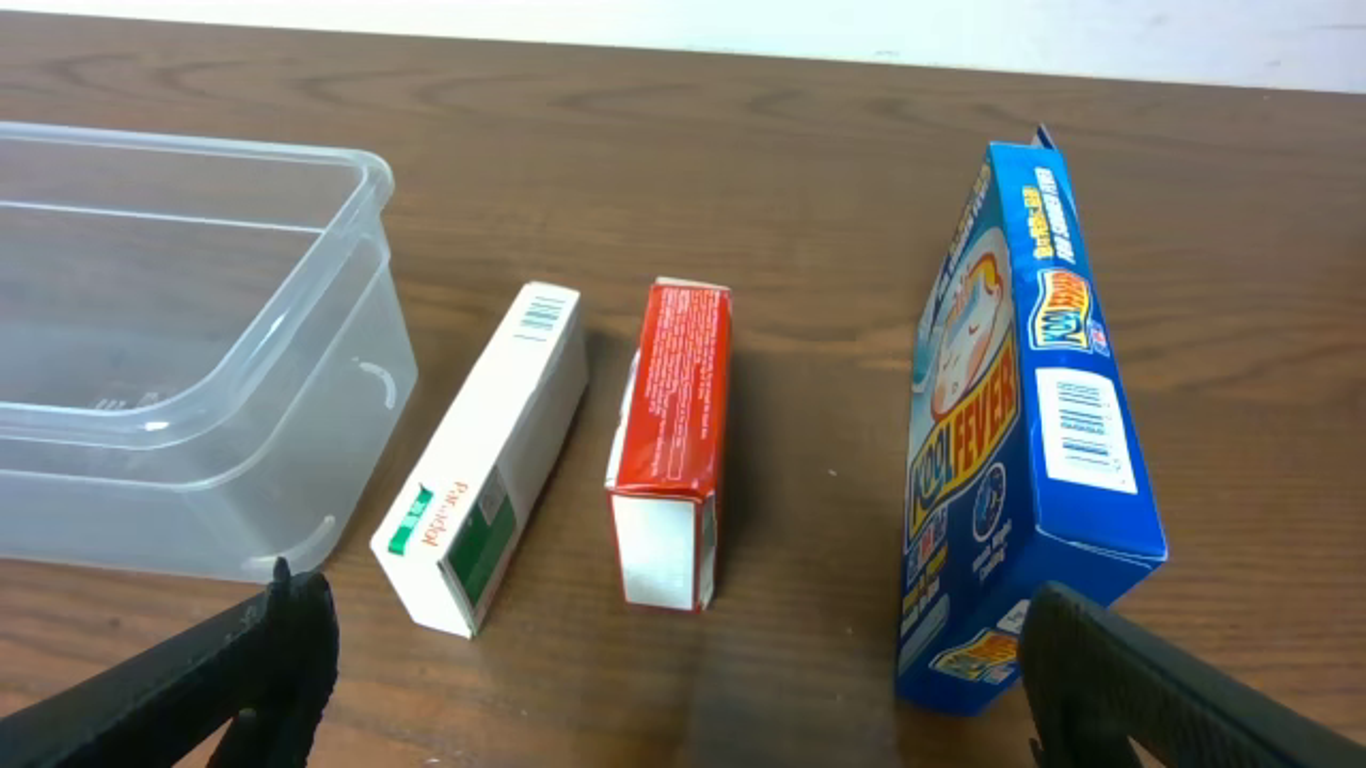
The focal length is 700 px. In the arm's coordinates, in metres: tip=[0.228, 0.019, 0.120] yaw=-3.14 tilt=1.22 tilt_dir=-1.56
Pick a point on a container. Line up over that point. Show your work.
Container: at (235, 244)
Going straight down, the gripper lands: below the image
Gap right in the image ~ -0.183 m
Gap up in the image ~ 0.194 m
Image right, in the arm's axes = (cos(yaw), sin(yaw)) = (cos(-3.14), sin(-3.14)) = (-1.000, -0.002)
Image up, in the arm's axes = (-sin(yaw), cos(yaw)) = (0.002, -1.000)
Move = gap right * image right + gap up * image up = -0.183 * (-1.000, -0.002) + 0.194 * (0.002, -1.000) = (0.183, -0.194) m
New position = tip + move = (0.228, 0.019) + (0.183, -0.194) = (0.411, -0.175) m
Length of the move = sqrt(0.183**2 + (-0.194)**2) = 0.267 m
Lined up before the move (within 0.02 m)? 0.267 >= 0.02, so no
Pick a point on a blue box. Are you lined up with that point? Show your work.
Blue box: at (1031, 513)
Going straight down, the gripper lands: below the image
Gap right in the image ~ 0.071 m
Gap up in the image ~ 0.038 m
Image right, in the arm's axes = (cos(yaw), sin(yaw)) = (cos(-3.14), sin(-3.14)) = (-1.000, -0.002)
Image up, in the arm's axes = (-sin(yaw), cos(yaw)) = (0.002, -1.000)
Move = gap right * image right + gap up * image up = 0.071 * (-1.000, -0.002) + 0.038 * (0.002, -1.000) = (-0.071, -0.038) m
New position = tip + move = (0.228, 0.019) + (-0.071, -0.038) = (0.157, -0.019) m
Length of the move = sqrt((-0.071)**2 + (-0.038)**2) = 0.081 m
Lined up (within 0.02 m)? 0.081 >= 0.02, so no
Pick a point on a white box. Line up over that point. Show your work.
White box: at (442, 542)
Going straight down, the gripper lands: below the image
Gap right in the image ~ -0.067 m
Gap up in the image ~ 0.062 m
Image right, in the arm's axes = (cos(yaw), sin(yaw)) = (cos(-3.14), sin(-3.14)) = (-1.000, -0.002)
Image up, in the arm's axes = (-sin(yaw), cos(yaw)) = (0.002, -1.000)
Move = gap right * image right + gap up * image up = -0.067 * (-1.000, -0.002) + 0.062 * (0.002, -1.000) = (0.067, -0.062) m
New position = tip + move = (0.228, 0.019) + (0.067, -0.062) = (0.295, -0.043) m
Length of the move = sqrt(0.067**2 + (-0.062)**2) = 0.091 m
Lined up before the move (within 0.02 m)? 0.091 >= 0.02, so no
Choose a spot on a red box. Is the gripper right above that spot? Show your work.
Red box: at (671, 429)
Going straight down, the gripper lands: below the image
Gap right in the image ~ -0.003 m
Gap up in the image ~ 0.087 m
Image right, in the arm's axes = (cos(yaw), sin(yaw)) = (cos(-3.14), sin(-3.14)) = (-1.000, -0.002)
Image up, in the arm's axes = (-sin(yaw), cos(yaw)) = (0.002, -1.000)
Move = gap right * image right + gap up * image up = -0.003 * (-1.000, -0.002) + 0.087 * (0.002, -1.000) = (0.003, -0.087) m
New position = tip + move = (0.228, 0.019) + (0.003, -0.087) = (0.231, -0.068) m
Length of the move = sqrt(0.003**2 + (-0.087)**2) = 0.087 m
Lined up (within 0.02 m)? 0.087 >= 0.02, so no
